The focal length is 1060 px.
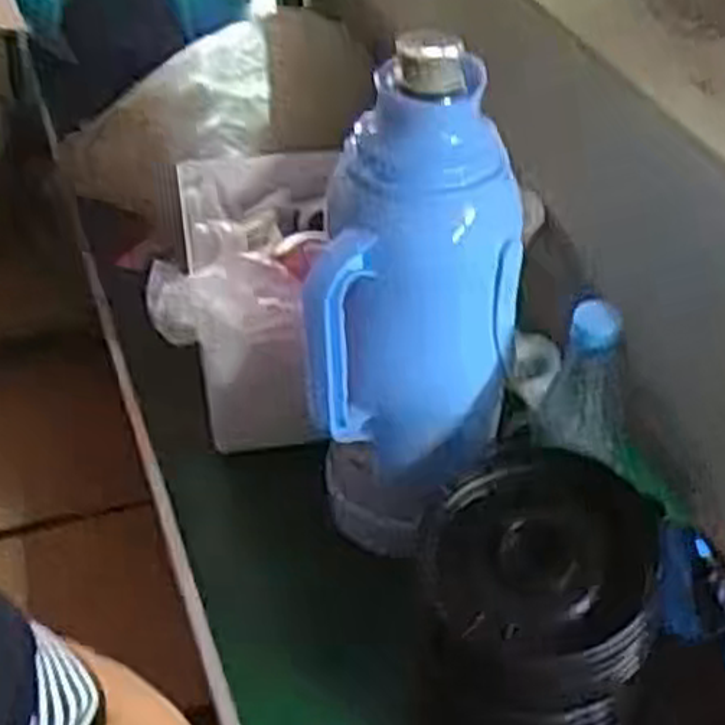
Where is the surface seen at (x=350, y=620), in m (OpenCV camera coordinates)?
(-0.009, 0.196, 0.797)

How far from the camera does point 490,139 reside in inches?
24.86

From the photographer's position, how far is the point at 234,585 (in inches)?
33.78

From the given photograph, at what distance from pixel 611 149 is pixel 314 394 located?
29.4 cm

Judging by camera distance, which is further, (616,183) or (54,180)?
(54,180)

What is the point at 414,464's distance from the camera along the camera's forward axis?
2.458 feet

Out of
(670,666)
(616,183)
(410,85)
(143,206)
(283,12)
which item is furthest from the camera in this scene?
(283,12)

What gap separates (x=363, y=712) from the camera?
745 mm

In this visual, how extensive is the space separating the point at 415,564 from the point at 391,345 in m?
0.188

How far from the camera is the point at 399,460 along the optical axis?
0.755m

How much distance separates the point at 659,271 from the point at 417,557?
13.95 inches

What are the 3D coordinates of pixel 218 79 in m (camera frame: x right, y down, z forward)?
(-0.141, -0.278, 1.088)

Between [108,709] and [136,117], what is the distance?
0.923m

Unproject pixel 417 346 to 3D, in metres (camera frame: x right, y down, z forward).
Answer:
(0.035, -0.010, 0.673)

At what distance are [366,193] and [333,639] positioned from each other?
35.1cm

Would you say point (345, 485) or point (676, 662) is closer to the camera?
point (676, 662)

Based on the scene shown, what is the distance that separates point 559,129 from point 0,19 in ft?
1.865

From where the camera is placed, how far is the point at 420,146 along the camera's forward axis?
2.092 ft

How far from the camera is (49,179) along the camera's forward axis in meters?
1.173

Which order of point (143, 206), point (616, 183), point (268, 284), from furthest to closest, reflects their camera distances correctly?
1. point (143, 206)
2. point (616, 183)
3. point (268, 284)

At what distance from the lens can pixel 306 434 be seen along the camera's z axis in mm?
842

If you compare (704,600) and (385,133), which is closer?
(385,133)

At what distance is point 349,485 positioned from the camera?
31.03 inches
